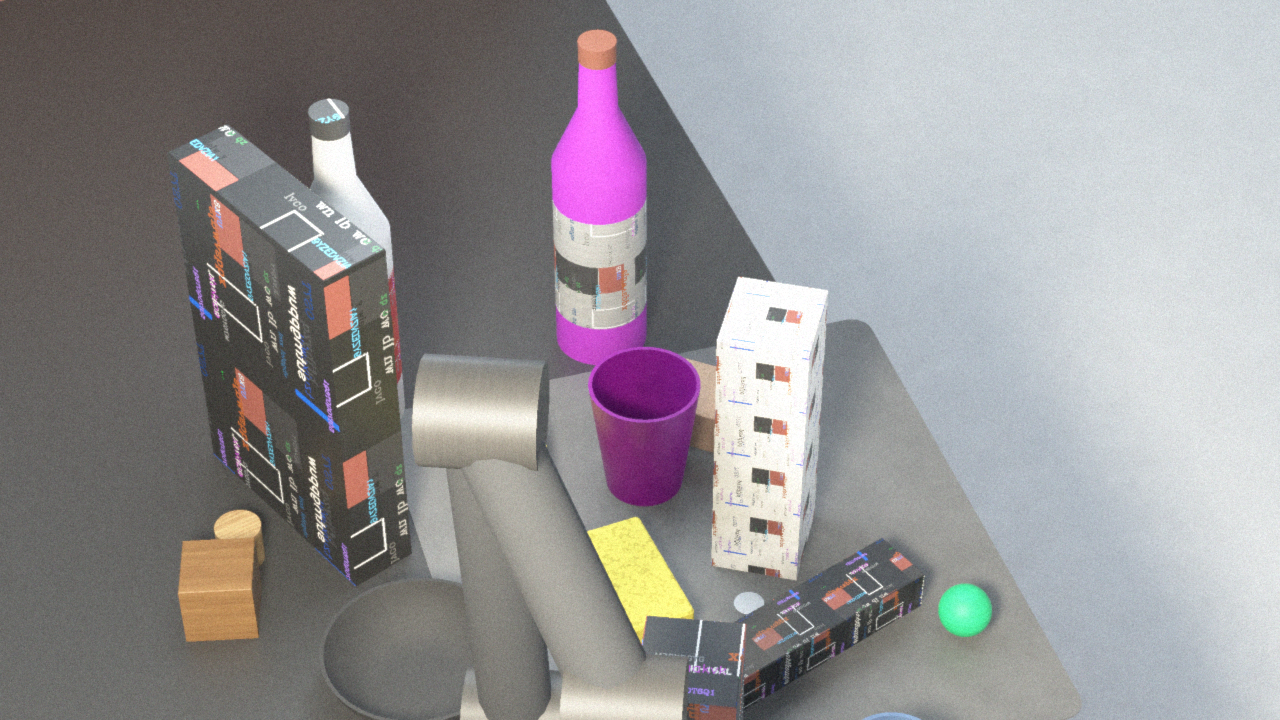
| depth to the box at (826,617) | 188 centimetres |
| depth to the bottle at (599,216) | 204 centimetres |
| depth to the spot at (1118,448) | 298 centimetres |
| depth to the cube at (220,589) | 188 centimetres |
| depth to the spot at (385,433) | 188 centimetres |
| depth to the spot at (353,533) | 192 centimetres |
